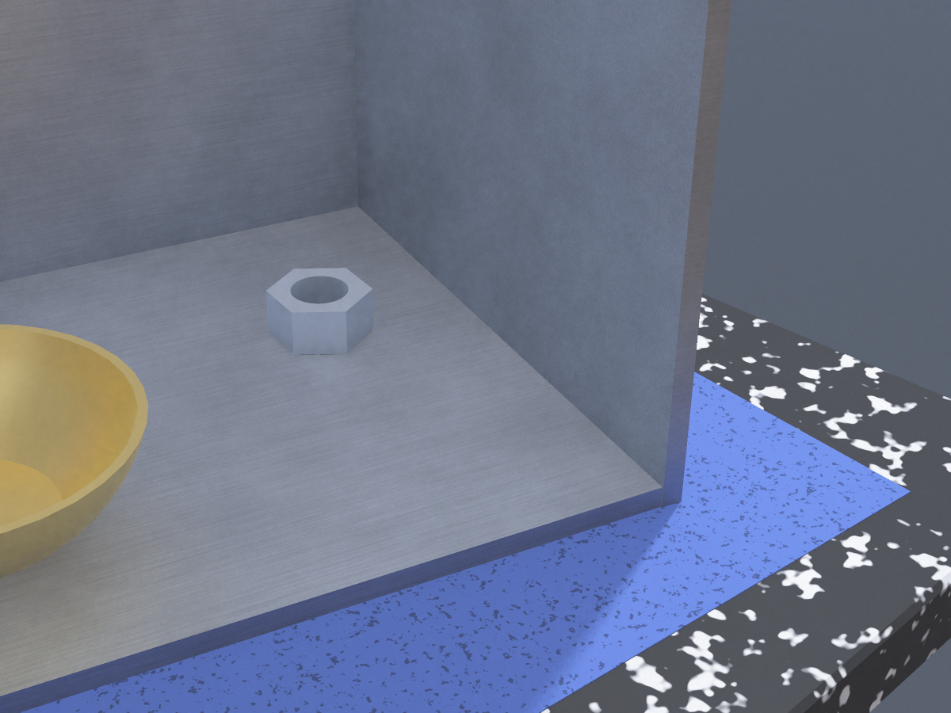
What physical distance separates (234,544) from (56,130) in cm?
19.7

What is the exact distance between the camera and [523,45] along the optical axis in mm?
519

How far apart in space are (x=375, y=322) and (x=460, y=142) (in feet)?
0.234

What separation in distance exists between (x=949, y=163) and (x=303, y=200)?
2.561 metres

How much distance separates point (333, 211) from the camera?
26.27 inches

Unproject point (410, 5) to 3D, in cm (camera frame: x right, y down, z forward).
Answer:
(-2.3, -12.4, 58.4)

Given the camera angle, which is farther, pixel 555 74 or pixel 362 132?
pixel 362 132

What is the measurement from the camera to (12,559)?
1.420 feet

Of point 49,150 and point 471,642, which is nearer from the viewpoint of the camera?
point 471,642

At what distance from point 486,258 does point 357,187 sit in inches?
4.29

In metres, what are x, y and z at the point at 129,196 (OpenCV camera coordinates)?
(-0.130, -0.060, 0.621)

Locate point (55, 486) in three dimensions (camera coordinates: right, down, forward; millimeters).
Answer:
(-126, 39, 493)

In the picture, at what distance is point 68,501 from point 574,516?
0.489ft

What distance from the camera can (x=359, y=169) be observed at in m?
0.662

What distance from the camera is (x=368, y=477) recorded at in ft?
1.664

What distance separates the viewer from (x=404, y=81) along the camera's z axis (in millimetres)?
604

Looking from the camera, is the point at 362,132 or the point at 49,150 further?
the point at 362,132

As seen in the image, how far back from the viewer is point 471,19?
21.49 inches

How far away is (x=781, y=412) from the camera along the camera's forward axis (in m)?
0.558

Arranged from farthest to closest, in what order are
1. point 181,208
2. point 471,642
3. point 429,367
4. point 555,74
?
1. point 181,208
2. point 429,367
3. point 555,74
4. point 471,642

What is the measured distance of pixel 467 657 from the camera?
448mm

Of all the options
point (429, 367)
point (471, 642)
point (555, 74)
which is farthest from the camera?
point (429, 367)

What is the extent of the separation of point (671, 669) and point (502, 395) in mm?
134
